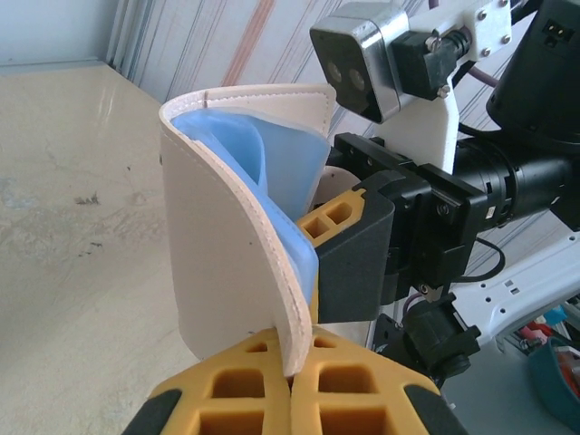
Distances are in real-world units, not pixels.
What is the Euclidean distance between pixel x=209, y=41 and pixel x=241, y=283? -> About 73.7cm
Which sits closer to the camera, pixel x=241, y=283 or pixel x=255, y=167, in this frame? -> Pixel x=241, y=283
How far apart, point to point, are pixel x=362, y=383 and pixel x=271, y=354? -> About 2.0cm
